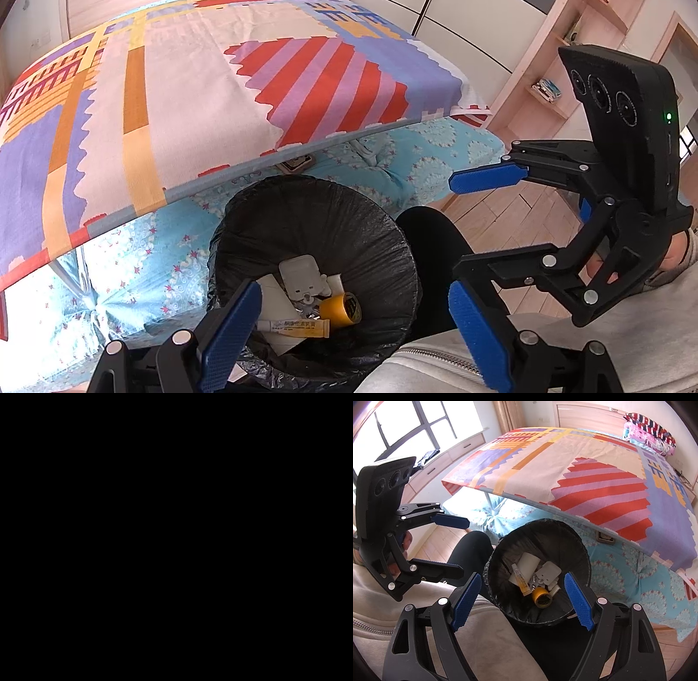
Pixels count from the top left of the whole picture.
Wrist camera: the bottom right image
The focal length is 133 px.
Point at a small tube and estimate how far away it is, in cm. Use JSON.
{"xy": [520, 580], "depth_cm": 34.9}
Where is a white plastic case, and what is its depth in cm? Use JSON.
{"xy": [548, 572], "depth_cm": 36.9}
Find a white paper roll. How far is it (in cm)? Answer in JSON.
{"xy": [528, 561], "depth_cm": 37.1}
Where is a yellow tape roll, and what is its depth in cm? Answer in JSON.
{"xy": [541, 598], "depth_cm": 32.8}
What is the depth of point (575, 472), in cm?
22.5
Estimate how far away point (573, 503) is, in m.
0.196
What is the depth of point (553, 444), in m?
0.316
